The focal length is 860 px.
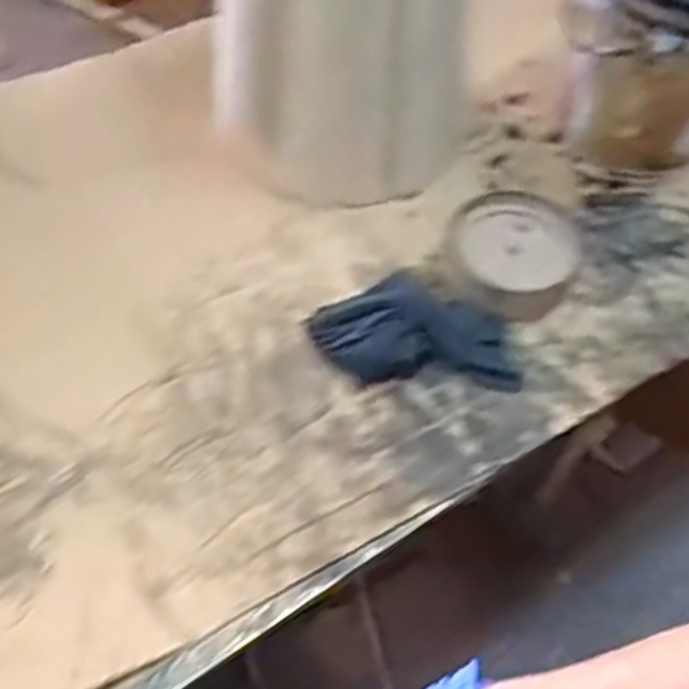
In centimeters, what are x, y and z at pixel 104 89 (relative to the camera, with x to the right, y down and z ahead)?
(-20.8, -21.6, 79.0)

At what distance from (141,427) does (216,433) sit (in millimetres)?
54

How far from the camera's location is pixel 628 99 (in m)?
0.758

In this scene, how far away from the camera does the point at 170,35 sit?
32.08 inches

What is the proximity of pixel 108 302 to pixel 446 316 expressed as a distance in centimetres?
26.4

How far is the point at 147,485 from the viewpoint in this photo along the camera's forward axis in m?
0.594

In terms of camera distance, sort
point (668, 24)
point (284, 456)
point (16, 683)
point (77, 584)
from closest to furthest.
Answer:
point (16, 683)
point (77, 584)
point (284, 456)
point (668, 24)

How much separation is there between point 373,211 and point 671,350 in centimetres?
26.7

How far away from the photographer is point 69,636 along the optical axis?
516 millimetres

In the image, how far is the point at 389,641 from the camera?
1.265 metres

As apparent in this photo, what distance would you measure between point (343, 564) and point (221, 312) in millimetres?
233

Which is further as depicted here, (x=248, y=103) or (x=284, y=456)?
(x=248, y=103)

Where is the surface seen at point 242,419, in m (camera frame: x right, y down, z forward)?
(-0.076, 0.057, 0.636)

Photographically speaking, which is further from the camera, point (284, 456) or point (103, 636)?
point (284, 456)

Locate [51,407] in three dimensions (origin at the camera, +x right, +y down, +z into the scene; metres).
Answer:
(-0.212, 0.047, 0.625)

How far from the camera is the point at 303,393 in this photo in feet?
2.134

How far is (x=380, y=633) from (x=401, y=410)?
0.723 m

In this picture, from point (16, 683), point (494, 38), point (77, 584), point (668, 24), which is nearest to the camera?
point (16, 683)

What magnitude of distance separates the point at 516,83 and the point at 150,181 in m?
0.423

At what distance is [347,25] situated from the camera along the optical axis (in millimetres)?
661

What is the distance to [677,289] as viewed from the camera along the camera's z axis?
28.80 inches

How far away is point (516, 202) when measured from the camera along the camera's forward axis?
0.724m

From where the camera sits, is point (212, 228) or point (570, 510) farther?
point (570, 510)
